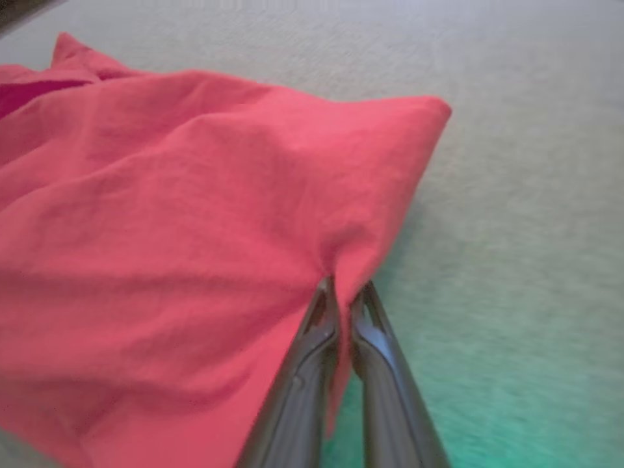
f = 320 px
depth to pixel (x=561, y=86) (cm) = 15.9
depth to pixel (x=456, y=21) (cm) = 21.7
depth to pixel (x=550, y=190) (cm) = 12.3
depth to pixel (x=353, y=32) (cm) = 22.6
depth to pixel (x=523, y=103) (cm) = 15.5
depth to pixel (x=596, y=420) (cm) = 8.0
